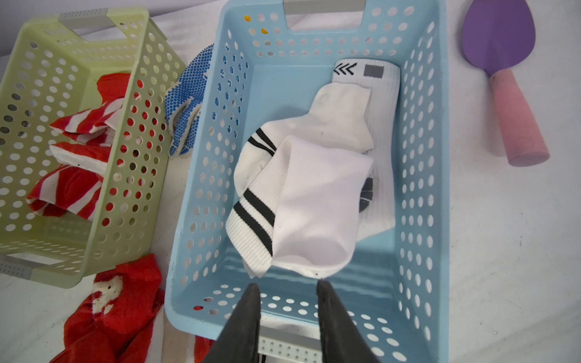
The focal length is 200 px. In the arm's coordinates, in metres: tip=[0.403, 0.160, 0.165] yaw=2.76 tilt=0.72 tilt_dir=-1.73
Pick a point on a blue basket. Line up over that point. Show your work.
Blue basket: at (271, 70)
Spot straight below the gripper: (303, 269)
Error right in the picture ≈ -0.050 m
Error up in the picture ≈ 0.228 m
Picture right, in the arm's axes = (cos(yaw), sin(yaw)) = (cos(2.76), sin(2.76)) = (-0.928, 0.372)
Picture up, in the arm's axes = (-sin(yaw), cos(yaw)) = (-0.372, -0.928)
Move = error right * picture right + error up * picture up = -0.050 * (-0.928, 0.372) + 0.228 * (-0.372, -0.928) = (-0.038, -0.230) m
New position = tip + move = (0.403, 0.160) + (-0.038, -0.230) = (0.365, -0.070) m
Length of the move = sqrt((-0.038)^2 + (-0.230)^2) = 0.233 m
Lined up before moving (within 0.02 m)? 0.233 >= 0.02, so no
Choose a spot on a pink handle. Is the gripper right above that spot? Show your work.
Pink handle: at (527, 152)
Spot straight below the gripper: (303, 269)
Error right in the picture ≈ 0.198 m
Error up in the picture ≈ 0.092 m
Picture right, in the arm's axes = (cos(yaw), sin(yaw)) = (cos(2.76), sin(2.76)) = (-0.928, 0.372)
Picture up, in the arm's axes = (-sin(yaw), cos(yaw)) = (-0.372, -0.928)
Move = error right * picture right + error up * picture up = 0.198 * (-0.928, 0.372) + 0.092 * (-0.372, -0.928) = (-0.218, -0.012) m
New position = tip + move = (0.403, 0.160) + (-0.218, -0.012) = (0.185, 0.148) m
Length of the move = sqrt((-0.218)^2 + (-0.012)^2) = 0.218 m
Lined up (within 0.02 m)? 0.218 >= 0.02, so no
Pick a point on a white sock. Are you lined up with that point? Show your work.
White sock: at (376, 74)
Spot straight below the gripper: (303, 269)
Error right in the picture ≈ 0.081 m
Error up in the picture ≈ 0.194 m
Picture right, in the arm's axes = (cos(yaw), sin(yaw)) = (cos(2.76), sin(2.76)) = (-0.928, 0.372)
Picture up, in the arm's axes = (-sin(yaw), cos(yaw)) = (-0.372, -0.928)
Move = error right * picture right + error up * picture up = 0.081 * (-0.928, 0.372) + 0.194 * (-0.372, -0.928) = (-0.147, -0.150) m
New position = tip + move = (0.403, 0.160) + (-0.147, -0.150) = (0.256, 0.010) m
Length of the move = sqrt((-0.147)^2 + (-0.150)^2) = 0.210 m
Lined up (within 0.02 m)? 0.210 >= 0.02, so no
